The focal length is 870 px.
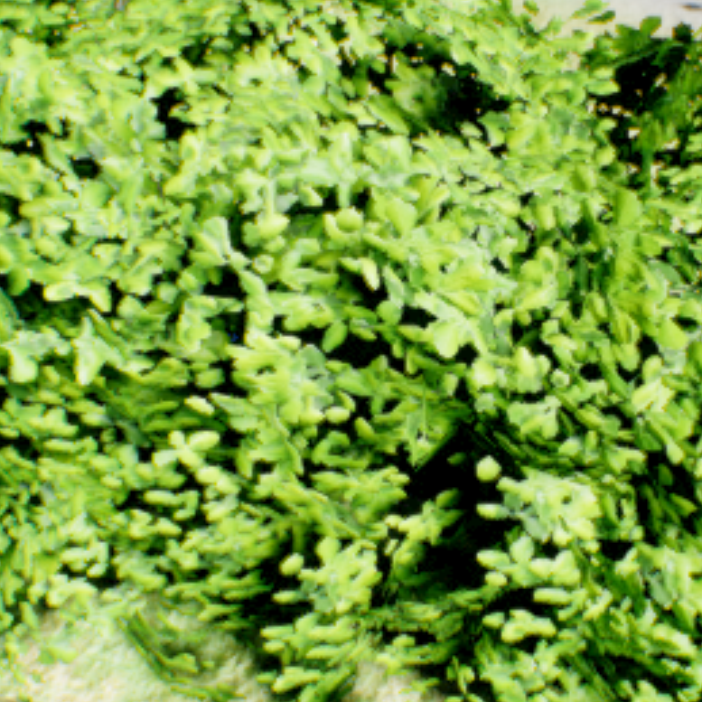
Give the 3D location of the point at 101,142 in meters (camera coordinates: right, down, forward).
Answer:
(-0.57, -0.50, 2.13)

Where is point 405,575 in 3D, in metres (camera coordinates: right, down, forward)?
(0.17, 0.63, 2.51)

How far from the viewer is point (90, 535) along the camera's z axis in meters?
2.68

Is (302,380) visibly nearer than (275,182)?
No

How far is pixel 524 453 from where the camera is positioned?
1872 mm

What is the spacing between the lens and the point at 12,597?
2832 mm

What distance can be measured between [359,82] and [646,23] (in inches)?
33.5

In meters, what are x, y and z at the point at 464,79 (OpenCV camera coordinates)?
(0.36, -0.84, 2.60)

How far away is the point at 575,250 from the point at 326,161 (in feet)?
1.72

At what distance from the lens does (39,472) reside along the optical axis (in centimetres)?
264

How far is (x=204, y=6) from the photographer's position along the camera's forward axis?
2543mm

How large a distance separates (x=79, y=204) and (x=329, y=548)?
1.03 metres

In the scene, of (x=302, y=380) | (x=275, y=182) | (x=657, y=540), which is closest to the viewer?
(x=275, y=182)

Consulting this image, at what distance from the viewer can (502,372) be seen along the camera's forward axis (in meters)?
1.71

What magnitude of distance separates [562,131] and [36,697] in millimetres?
2725

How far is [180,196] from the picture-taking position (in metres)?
2.03

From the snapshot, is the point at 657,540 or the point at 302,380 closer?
the point at 302,380

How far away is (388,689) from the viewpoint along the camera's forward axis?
327 centimetres

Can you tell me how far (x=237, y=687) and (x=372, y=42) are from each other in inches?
91.6

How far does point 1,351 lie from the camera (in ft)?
6.91

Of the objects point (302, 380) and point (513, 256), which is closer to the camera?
point (513, 256)

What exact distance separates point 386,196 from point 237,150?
30 cm

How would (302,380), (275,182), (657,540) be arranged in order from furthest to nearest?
(657,540) > (302,380) > (275,182)
